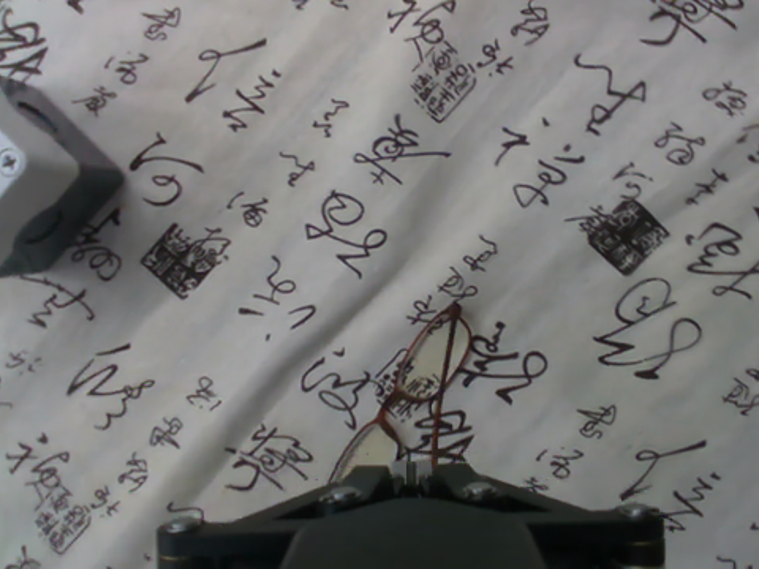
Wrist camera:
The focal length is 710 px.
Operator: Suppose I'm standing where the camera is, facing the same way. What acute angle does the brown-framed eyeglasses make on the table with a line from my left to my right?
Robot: About 58 degrees.
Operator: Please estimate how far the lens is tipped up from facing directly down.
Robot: About 9 degrees.
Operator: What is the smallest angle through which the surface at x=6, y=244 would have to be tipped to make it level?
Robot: About 89 degrees.
